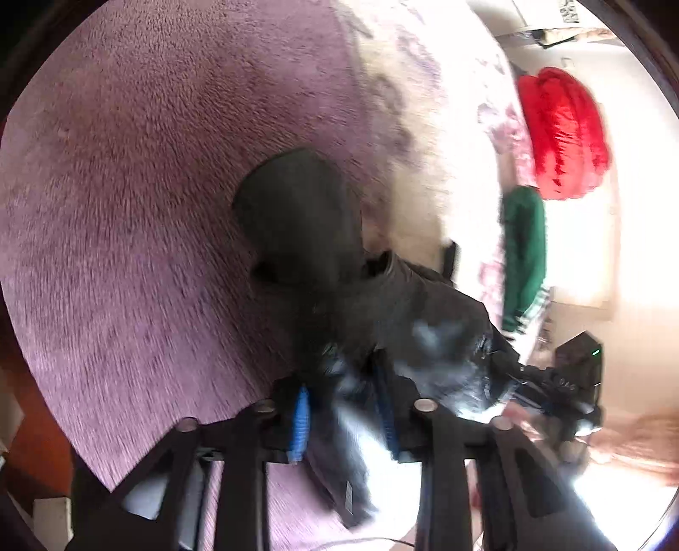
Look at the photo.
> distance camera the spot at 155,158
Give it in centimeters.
12.9
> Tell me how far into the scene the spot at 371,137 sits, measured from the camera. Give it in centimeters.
24.3
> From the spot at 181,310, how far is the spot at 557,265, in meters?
1.721
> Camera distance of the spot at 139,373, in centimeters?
13.4
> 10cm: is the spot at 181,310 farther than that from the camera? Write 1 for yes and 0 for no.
1
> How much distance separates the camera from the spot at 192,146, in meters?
0.142
